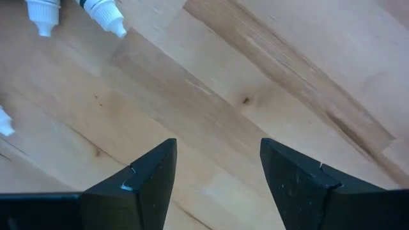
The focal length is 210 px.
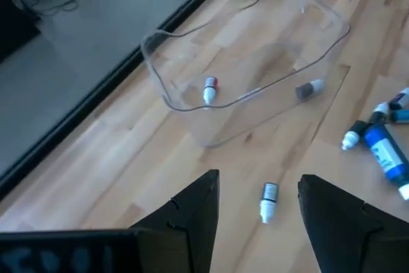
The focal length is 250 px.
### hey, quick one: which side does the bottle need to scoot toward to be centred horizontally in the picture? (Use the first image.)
Right

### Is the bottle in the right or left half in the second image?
Right

